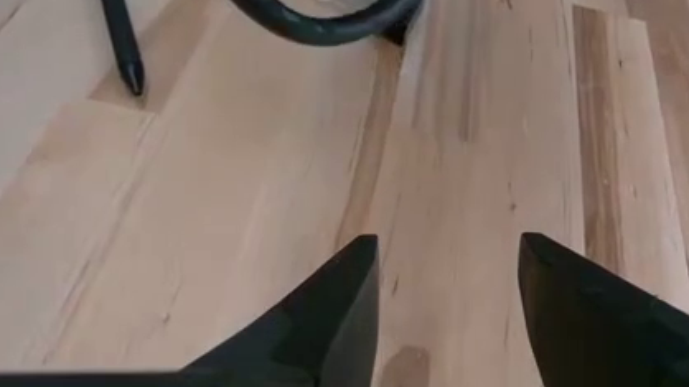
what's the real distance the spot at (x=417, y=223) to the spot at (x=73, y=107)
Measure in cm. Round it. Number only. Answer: 15
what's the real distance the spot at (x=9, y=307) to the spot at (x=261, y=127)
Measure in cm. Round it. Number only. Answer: 11
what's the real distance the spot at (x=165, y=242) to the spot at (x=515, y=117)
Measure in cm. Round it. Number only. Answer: 16
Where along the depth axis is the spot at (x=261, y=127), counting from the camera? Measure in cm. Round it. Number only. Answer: 23
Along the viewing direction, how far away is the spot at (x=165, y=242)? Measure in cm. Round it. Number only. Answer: 20
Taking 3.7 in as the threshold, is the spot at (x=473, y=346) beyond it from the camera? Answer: Yes
